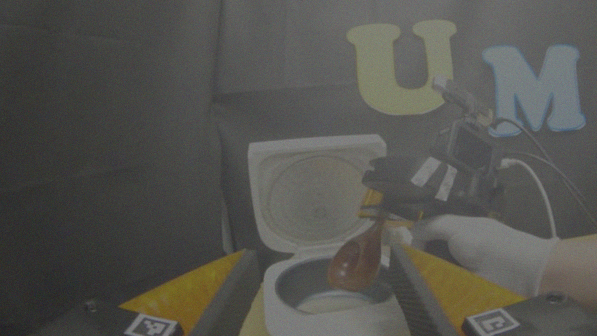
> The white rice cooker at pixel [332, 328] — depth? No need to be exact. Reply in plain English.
I'd say 351 mm.
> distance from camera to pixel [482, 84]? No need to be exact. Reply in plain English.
I'd estimate 786 mm.
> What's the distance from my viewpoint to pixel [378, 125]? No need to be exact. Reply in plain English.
935 mm or so.
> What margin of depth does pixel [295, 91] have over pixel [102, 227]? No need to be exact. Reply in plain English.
296 mm behind.
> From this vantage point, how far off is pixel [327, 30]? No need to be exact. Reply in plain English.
Approximately 937 mm.
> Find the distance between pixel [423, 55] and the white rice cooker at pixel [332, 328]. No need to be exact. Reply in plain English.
Somewhere around 903 mm.
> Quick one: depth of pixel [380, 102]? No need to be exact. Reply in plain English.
Pixel [380, 102] sits about 912 mm away.
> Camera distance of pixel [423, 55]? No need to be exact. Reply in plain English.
Roughly 841 mm.
